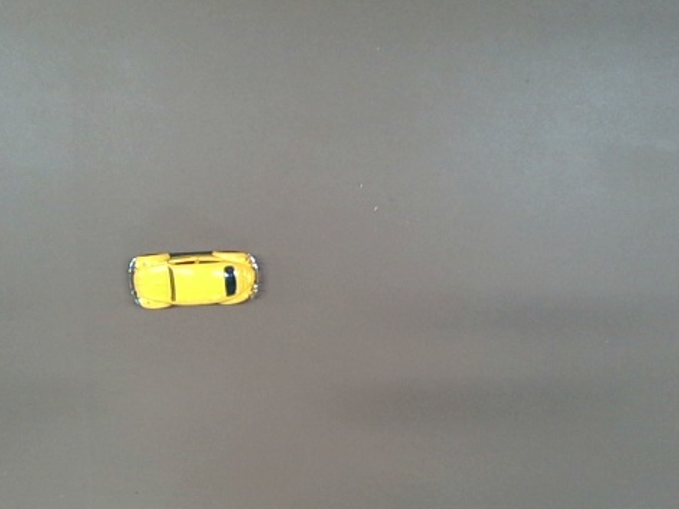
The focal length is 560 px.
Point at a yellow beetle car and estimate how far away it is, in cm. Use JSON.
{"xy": [165, 280], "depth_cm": 47.2}
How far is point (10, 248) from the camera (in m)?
0.488
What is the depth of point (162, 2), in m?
0.444
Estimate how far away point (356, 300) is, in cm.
50.9
